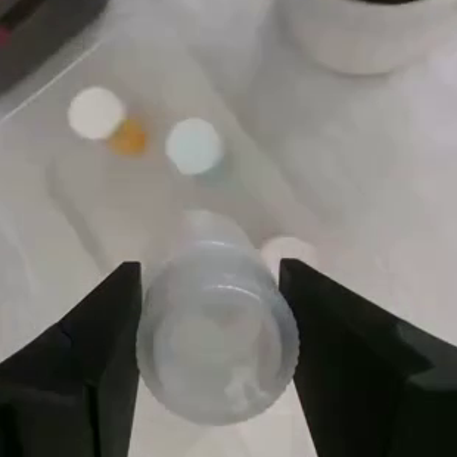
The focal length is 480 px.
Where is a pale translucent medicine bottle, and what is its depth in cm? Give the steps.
Location: (214, 332)
Edge pixels: (147, 285), (293, 369)
Size in the image = √((293 - 147)² + (369 - 285)²) = 168 px
Real size ≈ 3.1 cm
Distance from the camera = focal length · real size / size in the image = 480 · 3.1 / 168 = 8.9 cm
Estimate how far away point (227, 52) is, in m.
0.303
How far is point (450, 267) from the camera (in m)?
0.263
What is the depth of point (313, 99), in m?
0.289
